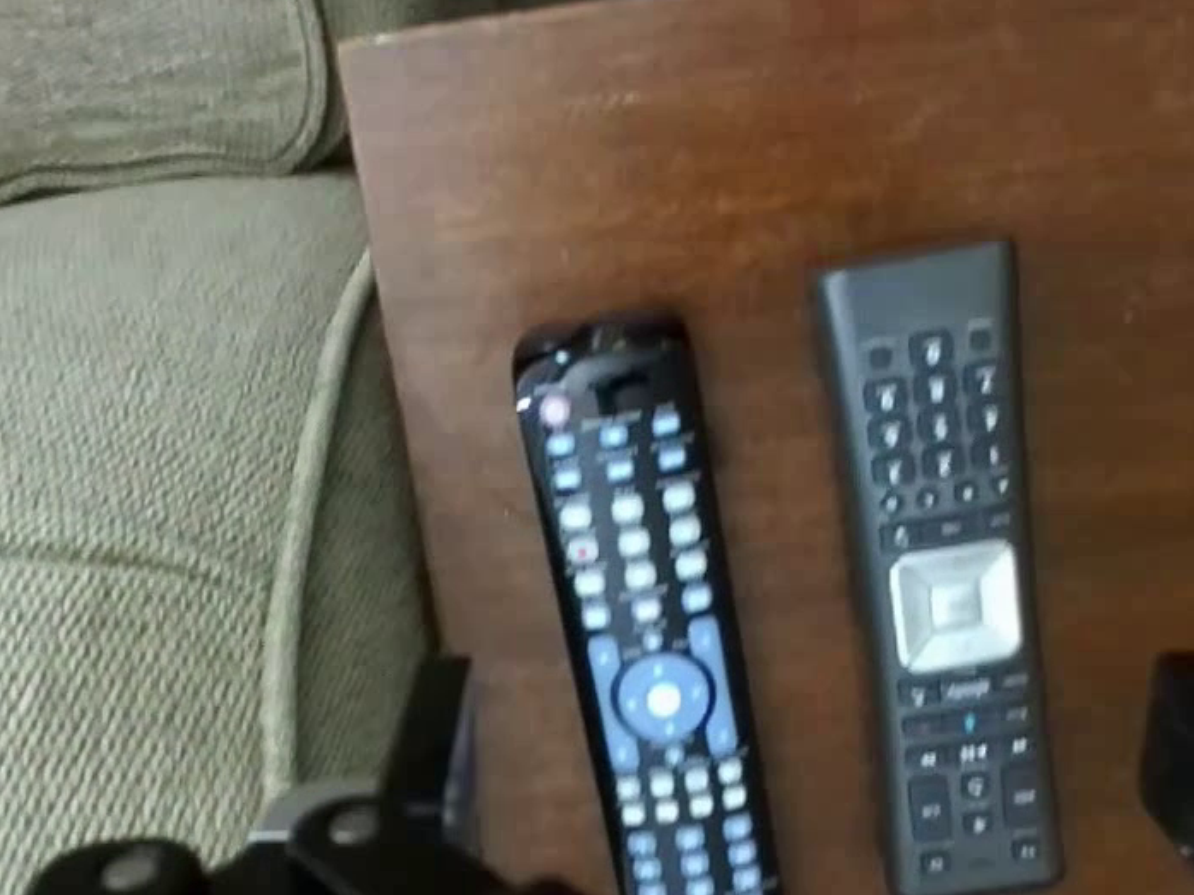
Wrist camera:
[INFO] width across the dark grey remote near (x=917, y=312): 0.046 m
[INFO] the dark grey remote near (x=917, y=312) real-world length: 0.185 m
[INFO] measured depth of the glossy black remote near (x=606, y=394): 0.328 m
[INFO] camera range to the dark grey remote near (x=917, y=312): 0.320 m
